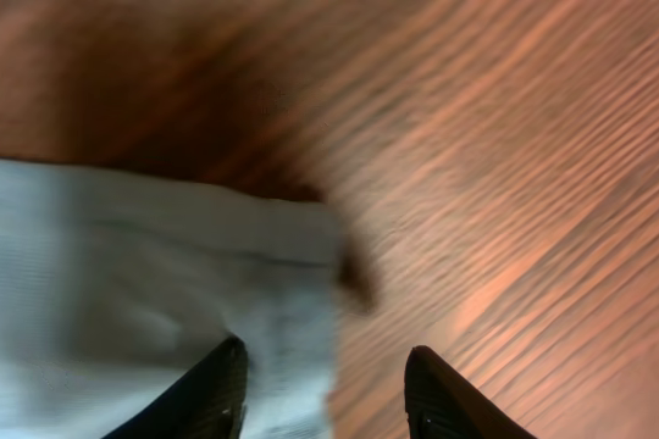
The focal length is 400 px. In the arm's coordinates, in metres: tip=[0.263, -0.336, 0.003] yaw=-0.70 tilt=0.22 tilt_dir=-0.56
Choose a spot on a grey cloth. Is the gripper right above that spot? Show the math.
Grey cloth: pixel (106, 266)
Spot straight below the gripper: (317, 330)
Error right in the image ≈ -0.045 m
Error up in the image ≈ 0.026 m
Image right, in the arm's axes = (cos(yaw), sin(yaw)) = (cos(-0.70), sin(-0.70)) = (0.765, -0.644)
Image up, in the arm's axes = (-sin(yaw), cos(yaw)) = (0.644, 0.765)
Move = error right × image right + error up × image up = -0.045 × (0.765, -0.644) + 0.026 × (0.644, 0.765) = (-0.018, 0.049) m
New position = tip + move = (0.263, -0.336) + (-0.018, 0.049) = (0.245, -0.287) m
Length of the move = √((-0.018)² + 0.049²) = 0.052 m
Lined up (within 0.02 m)? 0.052 ≥ 0.02, so no
